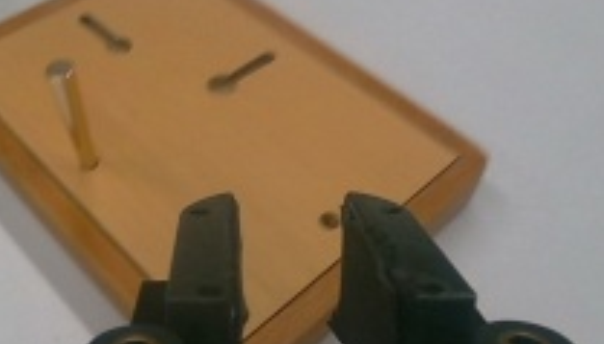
Please tell me the depth of the surface at (186, 122) as seen from the camera. Answer in a sentence.
The surface at (186, 122) appears at a camera distance of 213 mm.
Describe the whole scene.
A light brown wooden board with a raised rim lies at an angle on a plain, pale surface. It has two keyhole-shaped slots, a small round hole and a shiny metal pin standing upright. The two dark fingers of a gripper reach in from the bottom of the view.
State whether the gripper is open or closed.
The gripper is open.
What is the distance between the camera and the thin metal pin @ (70, 114)? Answer in a sentence.
The thin metal pin @ (70, 114) lies at roughly 179 mm from the camera.
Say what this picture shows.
A dark two-fingered gripper is held over a wooden board that has holes and slots in it and a metal pin standing up from it.
Estimate depth: the surface at (39, 192). Answer in a sentence.
The range from the camera to the surface at (39, 192) is 192 mm.
